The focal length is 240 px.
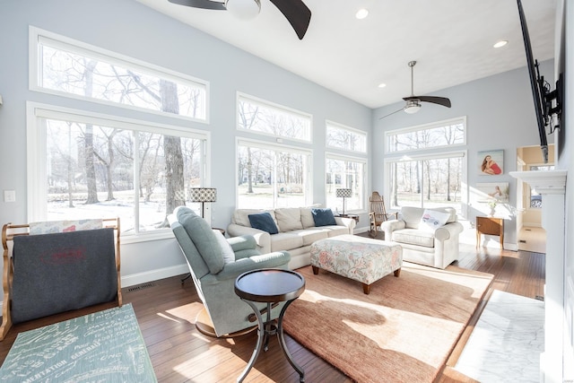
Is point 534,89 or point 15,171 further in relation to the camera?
point 15,171

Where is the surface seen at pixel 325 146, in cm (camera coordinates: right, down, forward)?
(94, -110, 586)

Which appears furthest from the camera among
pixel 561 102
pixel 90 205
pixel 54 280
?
pixel 90 205

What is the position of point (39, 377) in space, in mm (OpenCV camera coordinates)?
(-1654, 1239, 1589)

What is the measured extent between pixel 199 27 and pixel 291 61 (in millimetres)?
1756

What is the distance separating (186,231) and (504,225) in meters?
6.10

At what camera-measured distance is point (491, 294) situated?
2865 mm

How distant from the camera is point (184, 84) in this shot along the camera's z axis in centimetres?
371

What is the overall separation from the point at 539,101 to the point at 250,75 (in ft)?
13.1

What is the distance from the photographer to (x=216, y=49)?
13.0 ft

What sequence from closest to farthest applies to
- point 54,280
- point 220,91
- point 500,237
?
1. point 54,280
2. point 220,91
3. point 500,237

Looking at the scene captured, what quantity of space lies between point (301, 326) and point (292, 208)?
265 cm

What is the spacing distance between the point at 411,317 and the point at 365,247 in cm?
97

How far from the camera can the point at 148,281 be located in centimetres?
325

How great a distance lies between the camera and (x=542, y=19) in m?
3.40

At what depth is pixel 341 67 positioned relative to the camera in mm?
4879

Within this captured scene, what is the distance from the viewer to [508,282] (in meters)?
3.20

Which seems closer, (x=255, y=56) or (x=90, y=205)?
(x=90, y=205)

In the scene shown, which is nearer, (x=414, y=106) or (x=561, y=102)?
(x=561, y=102)

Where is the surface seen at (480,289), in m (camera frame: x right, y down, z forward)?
(2.42, 1.22, 2.98)

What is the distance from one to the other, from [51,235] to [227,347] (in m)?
2.12

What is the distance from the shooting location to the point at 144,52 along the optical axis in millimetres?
3264

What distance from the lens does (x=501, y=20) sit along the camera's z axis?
3.42 meters
